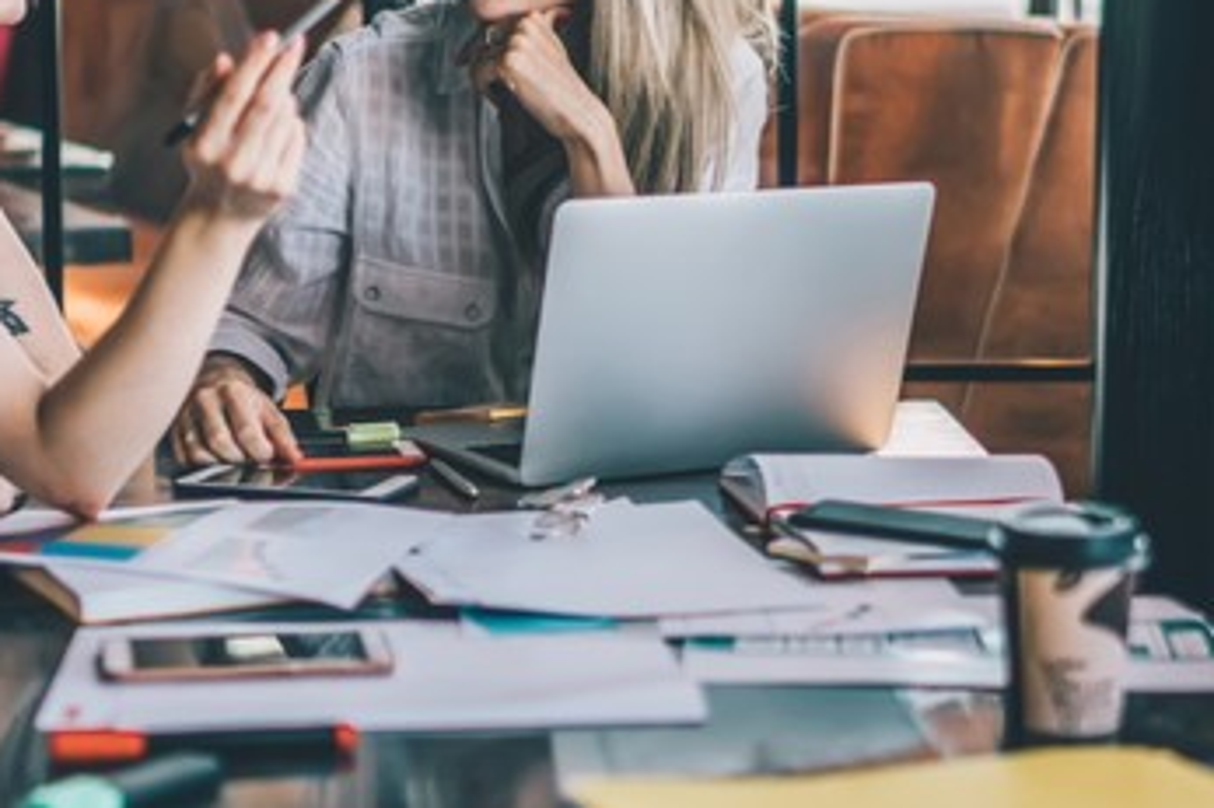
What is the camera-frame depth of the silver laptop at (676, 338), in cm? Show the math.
Opposite edges: (418, 441), (894, 412)
True span across the view ~ 36.0 cm
Span in pixels = sqrt((894 - 418)**2 + (441 - 412)**2) = 477 px
Focal length ~ 2450 px
Distance from the camera = focal length * true span / span in pixels = 2450 * 36.0 / 477 = 184.9 cm
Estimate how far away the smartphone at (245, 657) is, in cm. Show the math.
Opposite edges: (95, 660), (389, 648)
True span across the view ~ 16.4 cm
Span in pixels = sqrt((389 - 95)**2 + (660 - 648)**2) = 294 px
Distance from the camera = focal length * true span / span in pixels = 2450 * 16.4 / 294 = 136.7 cm
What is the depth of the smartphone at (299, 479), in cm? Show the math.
Opposite edges: (172, 487), (421, 475)
True span across the view ~ 18.2 cm
Span in pixels = sqrt((421 - 172)**2 + (487 - 475)**2) = 249 px
Distance from the camera = focal length * true span / span in pixels = 2450 * 18.2 / 249 = 179.1 cm
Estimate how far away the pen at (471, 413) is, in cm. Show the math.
Opposite edges: (414, 417), (527, 412)
True span across the view ~ 9.5 cm
Span in pixels = sqrt((527 - 414)**2 + (417 - 412)**2) = 113 px
Distance from the camera = focal length * true span / span in pixels = 2450 * 9.5 / 113 = 206.0 cm
